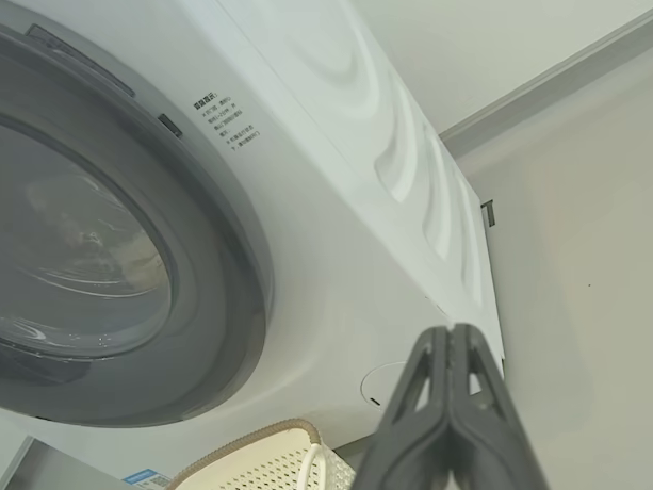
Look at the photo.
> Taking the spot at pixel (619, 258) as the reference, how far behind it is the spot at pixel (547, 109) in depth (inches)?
16.4 in
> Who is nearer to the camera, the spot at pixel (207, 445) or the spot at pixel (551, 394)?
The spot at pixel (551, 394)
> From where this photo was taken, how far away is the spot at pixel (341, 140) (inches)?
20.8 in
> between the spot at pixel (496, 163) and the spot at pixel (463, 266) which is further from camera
The spot at pixel (496, 163)
